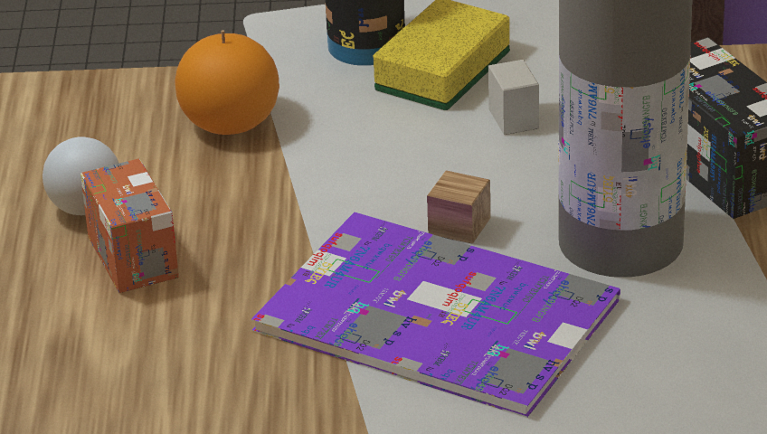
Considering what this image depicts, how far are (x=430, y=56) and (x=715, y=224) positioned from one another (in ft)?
0.90

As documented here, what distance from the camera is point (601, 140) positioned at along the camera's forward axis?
1.75m

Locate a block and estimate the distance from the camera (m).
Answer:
(514, 97), 1.946 m

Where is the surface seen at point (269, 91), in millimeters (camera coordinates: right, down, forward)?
(-85, -94, 1950)

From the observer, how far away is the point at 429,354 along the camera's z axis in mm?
1730

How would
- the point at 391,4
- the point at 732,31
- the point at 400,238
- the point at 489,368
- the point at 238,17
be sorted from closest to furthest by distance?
the point at 489,368 → the point at 400,238 → the point at 391,4 → the point at 732,31 → the point at 238,17

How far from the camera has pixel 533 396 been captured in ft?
5.54

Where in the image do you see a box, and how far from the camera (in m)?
[726,130], 1.831 m

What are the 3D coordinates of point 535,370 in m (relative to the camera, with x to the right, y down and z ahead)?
(0.099, 0.100, 1.712)

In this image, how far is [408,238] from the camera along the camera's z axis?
1.84 metres

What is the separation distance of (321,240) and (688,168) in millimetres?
273

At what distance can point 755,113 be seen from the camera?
1845mm

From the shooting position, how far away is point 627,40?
5.580 feet

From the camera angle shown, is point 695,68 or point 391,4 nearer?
point 695,68

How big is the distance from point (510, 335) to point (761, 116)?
25.6 cm

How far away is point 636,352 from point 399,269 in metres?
0.18

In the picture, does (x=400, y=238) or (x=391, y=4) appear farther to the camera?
(x=391, y=4)

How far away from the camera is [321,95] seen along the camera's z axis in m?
2.02

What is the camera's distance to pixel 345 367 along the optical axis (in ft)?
5.71
